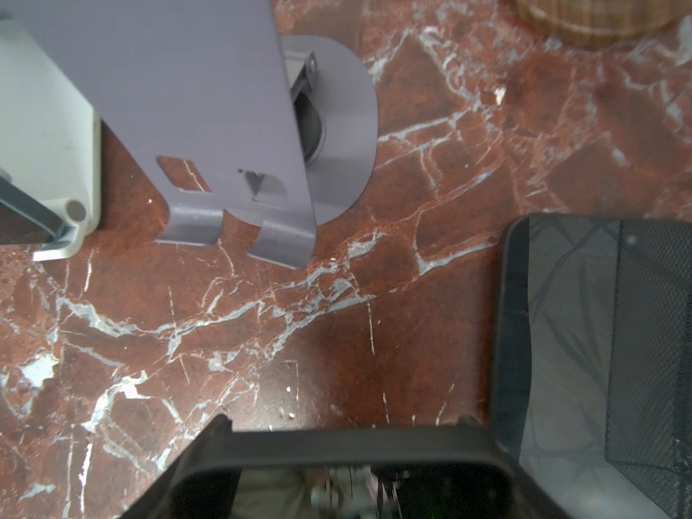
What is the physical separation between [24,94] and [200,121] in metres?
0.15

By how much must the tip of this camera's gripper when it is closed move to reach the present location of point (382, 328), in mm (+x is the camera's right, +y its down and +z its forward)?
(19, -23, 34)

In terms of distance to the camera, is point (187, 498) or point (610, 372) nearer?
point (187, 498)

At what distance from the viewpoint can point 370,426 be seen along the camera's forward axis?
0.417 feet

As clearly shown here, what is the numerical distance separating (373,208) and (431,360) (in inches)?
2.61

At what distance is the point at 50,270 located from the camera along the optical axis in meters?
0.15

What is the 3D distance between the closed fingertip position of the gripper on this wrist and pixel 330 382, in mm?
36

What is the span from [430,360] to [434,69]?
0.12 meters

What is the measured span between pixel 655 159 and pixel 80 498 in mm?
296

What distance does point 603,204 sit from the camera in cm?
12.1

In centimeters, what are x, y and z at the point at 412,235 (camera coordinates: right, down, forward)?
(2.9, -1.0, 12.8)

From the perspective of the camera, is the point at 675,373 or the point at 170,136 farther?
the point at 675,373

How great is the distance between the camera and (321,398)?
130mm

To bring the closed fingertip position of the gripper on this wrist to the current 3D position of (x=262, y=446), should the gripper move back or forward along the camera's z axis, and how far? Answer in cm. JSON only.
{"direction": "back", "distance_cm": 3.6}

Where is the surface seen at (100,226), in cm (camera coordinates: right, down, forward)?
(-12.4, -1.6, 14.5)

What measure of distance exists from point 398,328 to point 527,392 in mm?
53

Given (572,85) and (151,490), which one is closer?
(151,490)

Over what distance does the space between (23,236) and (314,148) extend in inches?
5.01

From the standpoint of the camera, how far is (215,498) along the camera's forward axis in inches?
2.59

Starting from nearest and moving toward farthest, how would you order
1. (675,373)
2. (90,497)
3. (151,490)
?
1. (151,490)
2. (675,373)
3. (90,497)

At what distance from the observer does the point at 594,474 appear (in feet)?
0.36

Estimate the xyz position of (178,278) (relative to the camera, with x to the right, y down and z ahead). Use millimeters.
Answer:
(-81, 9, 139)

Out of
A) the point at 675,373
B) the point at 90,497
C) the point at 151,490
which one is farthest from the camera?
the point at 90,497

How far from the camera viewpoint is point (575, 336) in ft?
0.37

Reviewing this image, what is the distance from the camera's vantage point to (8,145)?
14.6 centimetres

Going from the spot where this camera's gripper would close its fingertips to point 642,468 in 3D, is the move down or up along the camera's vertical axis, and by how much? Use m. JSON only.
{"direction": "down", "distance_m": 0.020}

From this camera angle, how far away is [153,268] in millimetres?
141
